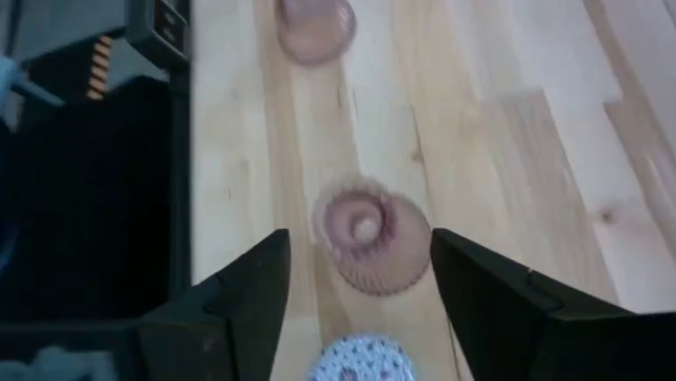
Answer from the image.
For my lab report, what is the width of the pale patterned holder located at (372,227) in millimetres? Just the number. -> 89
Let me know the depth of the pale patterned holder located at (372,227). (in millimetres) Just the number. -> 234
